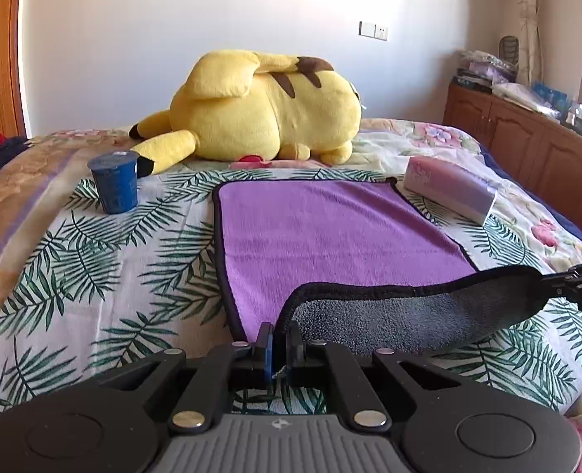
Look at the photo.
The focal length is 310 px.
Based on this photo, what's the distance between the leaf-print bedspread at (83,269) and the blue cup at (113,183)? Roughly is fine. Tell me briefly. Approximately 12 cm.
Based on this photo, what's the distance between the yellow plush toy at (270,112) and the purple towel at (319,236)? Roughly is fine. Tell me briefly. Approximately 32 cm.
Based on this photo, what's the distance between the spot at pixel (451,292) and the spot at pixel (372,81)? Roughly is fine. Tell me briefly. Approximately 167 cm.
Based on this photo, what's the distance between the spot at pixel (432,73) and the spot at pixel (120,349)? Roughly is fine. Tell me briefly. Approximately 201 cm.
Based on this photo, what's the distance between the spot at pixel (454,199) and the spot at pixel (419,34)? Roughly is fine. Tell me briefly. Approximately 157 cm.
